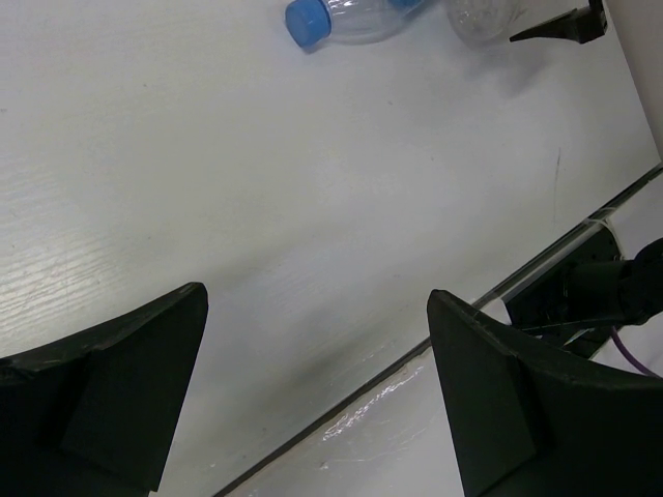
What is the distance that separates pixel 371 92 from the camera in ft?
1.140

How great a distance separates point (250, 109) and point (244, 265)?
0.375 ft

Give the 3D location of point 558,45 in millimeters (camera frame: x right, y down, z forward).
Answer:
(274, -250, 485)

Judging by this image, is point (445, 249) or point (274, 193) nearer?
point (274, 193)

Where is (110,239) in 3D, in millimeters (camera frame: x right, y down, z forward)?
(-134, -8, 245)

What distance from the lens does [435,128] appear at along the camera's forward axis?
1.237ft

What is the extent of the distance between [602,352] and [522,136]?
0.261m

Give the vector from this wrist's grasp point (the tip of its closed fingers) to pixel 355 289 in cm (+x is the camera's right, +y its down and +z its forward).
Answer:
(2.5, 1.2, 17.0)

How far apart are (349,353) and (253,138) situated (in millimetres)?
175

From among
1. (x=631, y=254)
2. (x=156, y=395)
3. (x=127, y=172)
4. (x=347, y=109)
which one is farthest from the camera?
(x=631, y=254)

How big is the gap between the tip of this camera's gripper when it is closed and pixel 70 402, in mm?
86

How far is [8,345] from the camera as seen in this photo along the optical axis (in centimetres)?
21.7

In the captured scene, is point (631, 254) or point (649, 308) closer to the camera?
point (649, 308)

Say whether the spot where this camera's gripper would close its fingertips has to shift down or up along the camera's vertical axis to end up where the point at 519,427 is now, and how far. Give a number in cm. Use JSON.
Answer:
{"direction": "down", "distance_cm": 1.7}

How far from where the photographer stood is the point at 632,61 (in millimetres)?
553

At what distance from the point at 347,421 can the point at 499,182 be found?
274 millimetres

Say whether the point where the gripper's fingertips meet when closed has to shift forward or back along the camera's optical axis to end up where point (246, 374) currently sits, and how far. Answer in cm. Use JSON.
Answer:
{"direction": "forward", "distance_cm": 12.4}

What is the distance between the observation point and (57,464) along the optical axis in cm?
7.3

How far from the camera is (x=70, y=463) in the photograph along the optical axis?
0.076 m

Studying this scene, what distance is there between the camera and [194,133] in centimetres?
27.5

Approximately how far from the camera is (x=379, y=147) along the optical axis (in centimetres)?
34.5

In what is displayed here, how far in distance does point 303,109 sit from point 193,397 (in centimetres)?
22.1

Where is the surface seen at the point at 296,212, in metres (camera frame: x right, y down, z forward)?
(-0.026, -0.029, 0.303)

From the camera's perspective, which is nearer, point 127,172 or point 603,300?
point 127,172

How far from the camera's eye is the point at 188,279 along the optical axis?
0.263 m

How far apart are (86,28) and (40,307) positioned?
17.3 centimetres

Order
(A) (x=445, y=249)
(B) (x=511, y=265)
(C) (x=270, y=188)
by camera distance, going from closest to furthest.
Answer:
1. (C) (x=270, y=188)
2. (A) (x=445, y=249)
3. (B) (x=511, y=265)
